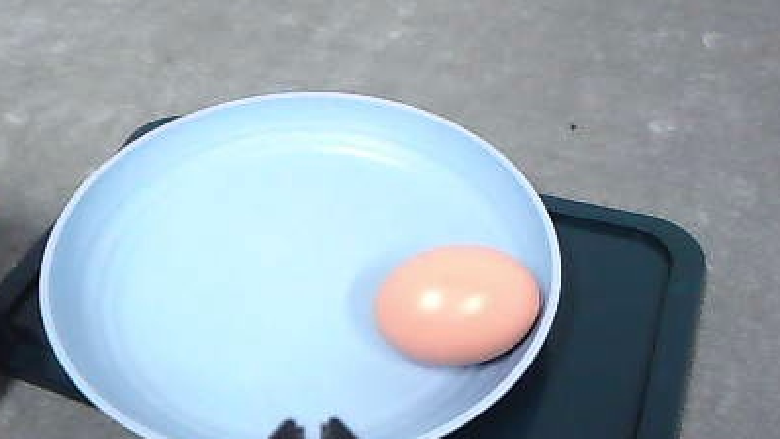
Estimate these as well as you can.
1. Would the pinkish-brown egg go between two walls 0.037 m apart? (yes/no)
No
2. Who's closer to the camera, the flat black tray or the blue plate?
The flat black tray
